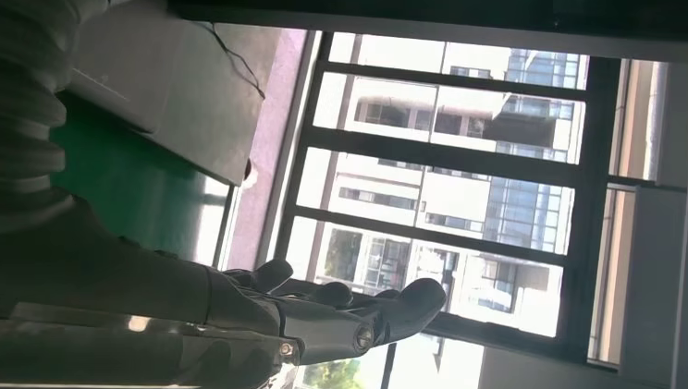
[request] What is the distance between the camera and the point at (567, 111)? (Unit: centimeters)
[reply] It's roughly 256.9 cm from the lens.
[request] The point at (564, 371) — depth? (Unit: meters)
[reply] 2.136 m.
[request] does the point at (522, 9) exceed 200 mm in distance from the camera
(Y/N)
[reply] Y.
